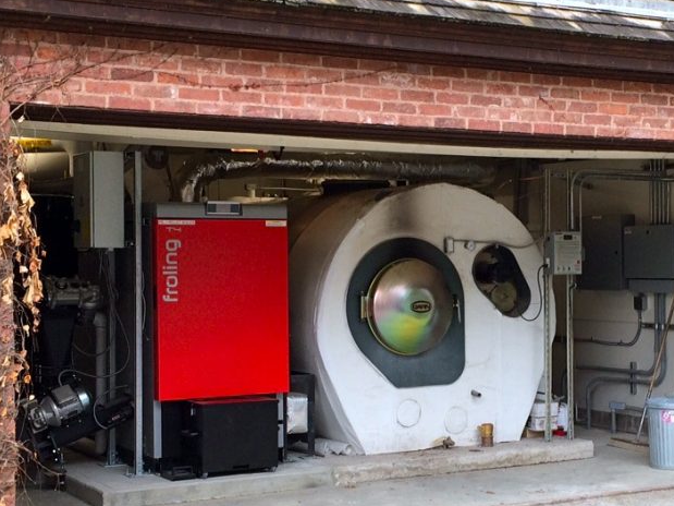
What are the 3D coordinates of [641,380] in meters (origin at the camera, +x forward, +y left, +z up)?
(11.34, -2.73, -1.14)

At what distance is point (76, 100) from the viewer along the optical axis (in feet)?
22.4

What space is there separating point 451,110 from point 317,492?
3105 millimetres

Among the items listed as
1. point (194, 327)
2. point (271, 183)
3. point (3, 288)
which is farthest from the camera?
point (271, 183)

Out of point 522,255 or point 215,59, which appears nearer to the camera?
point 215,59

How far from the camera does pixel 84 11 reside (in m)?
6.67

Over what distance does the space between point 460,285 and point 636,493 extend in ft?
7.60

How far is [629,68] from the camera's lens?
27.1 ft

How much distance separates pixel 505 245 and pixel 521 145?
2.11 m

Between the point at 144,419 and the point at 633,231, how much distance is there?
14.9 ft

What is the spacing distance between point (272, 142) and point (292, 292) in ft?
6.86

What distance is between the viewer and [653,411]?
972cm

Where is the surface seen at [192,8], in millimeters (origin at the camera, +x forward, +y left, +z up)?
(6883, 742, 1268)

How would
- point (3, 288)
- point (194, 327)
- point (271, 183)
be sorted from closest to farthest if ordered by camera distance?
point (3, 288) → point (194, 327) → point (271, 183)

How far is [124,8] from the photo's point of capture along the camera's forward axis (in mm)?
6755

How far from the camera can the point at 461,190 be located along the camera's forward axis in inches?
412

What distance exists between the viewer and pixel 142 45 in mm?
6980

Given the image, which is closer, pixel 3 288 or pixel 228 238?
pixel 3 288

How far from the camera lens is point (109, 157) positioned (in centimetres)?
913

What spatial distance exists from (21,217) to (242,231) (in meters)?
2.97

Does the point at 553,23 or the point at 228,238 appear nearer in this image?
the point at 553,23

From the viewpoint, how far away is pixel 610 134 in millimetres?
8393

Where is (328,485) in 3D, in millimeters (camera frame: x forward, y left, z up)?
(9545, 61, -1717)
